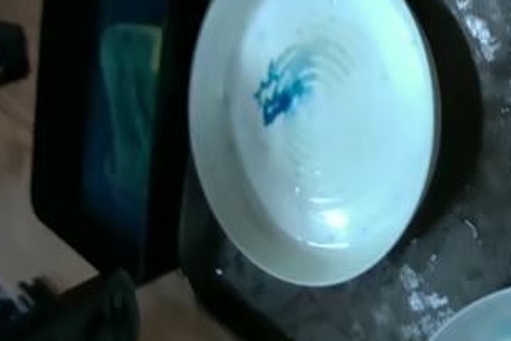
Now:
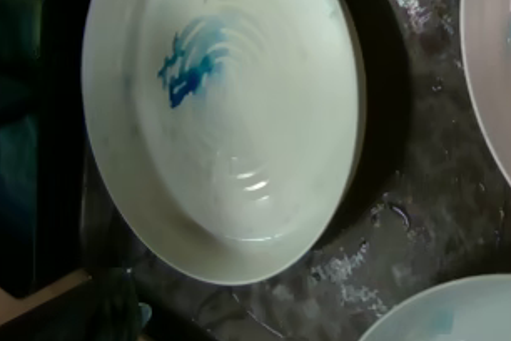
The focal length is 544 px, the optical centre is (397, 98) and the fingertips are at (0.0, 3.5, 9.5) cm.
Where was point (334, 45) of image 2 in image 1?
[413, 71]
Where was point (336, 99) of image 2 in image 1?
[413, 118]
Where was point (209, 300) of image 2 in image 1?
[291, 302]
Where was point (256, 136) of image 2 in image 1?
[339, 151]
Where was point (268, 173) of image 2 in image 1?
[348, 185]
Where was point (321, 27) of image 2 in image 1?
[401, 54]
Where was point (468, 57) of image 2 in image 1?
out of view
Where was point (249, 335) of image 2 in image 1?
[326, 336]
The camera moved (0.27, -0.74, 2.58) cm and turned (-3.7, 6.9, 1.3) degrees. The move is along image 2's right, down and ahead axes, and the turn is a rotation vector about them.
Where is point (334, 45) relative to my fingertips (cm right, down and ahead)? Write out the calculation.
Same point in image 1: (413, 71)
Lens distortion: small
Corrected for the turn = (413, 71) rotated by (3.7, -6.9, -1.3) degrees = (346, 36)
Parallax in x = 346 - 334 = 12 px
Pixels from centre = 346 - 397 = -51 px
Depth = (focal length * move right - pixels from centre * move ahead) / parallax = (544 * 0.27 - (-51) * 2.58) / 12 = (146.88 - (-131.58)) / 12 = 278.46 / 12 = 23.2 cm
Right of the camera = (x - centre x) * depth / focal length = (334 - 397) * 23.2 / 544 = -2.7 cm
Down from the camera = (y - centre y) * depth / focal length = (45 - 98) * 23.2 / 544 = -2.3 cm
From the fingertips = (right, down, depth) - fingertips = (-2.7, -2.3, 23.2) - (0.0, 3.5, 9.5) = (-2.7, -5.8, 13.7) cm
Would the fingertips close on that exact spot? no
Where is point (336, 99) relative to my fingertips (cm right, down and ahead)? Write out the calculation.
Same point in image 1: (413, 118)
Lens distortion: small
Corrected for the turn = (413, 118) rotated by (3.7, -6.9, -1.3) degrees = (347, 83)
Parallax in y = 83 - 99 = -16 px
Pixels from centre = 83 - 98 = -15 px
Depth = (focal length * move down - pixels from centre * move ahead) / parallax = (544 * (-0.74) - (-15) * 2.58) / (-16) = (-402.56 - (-38.7)) / (-16) = -363.86 / (-16) = 22.7 cm
Right of the camera = (x - centre x) * depth / focal length = (336 - 397) * 22.7 / 544 = -2.5 cm
Down from the camera = (y - centre y) * depth / focal length = (99 - 98) * 22.7 / 544 = 0.0 cm
From the fingertips = (right, down, depth) - fingertips = (-2.5, 0.0, 22.7) - (0.0, 3.5, 9.5) = (-2.5, -3.5, 13.2) cm
Would the fingertips close on that exact spot? no
